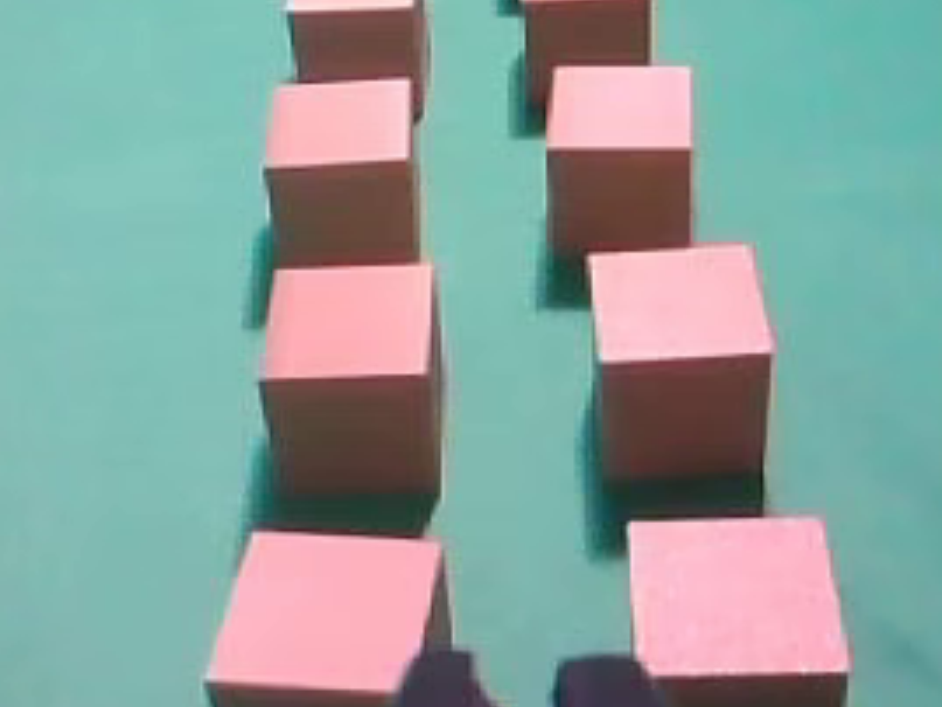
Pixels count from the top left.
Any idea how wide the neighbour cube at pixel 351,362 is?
0.031m
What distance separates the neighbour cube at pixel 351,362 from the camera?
Looks like 0.300m.
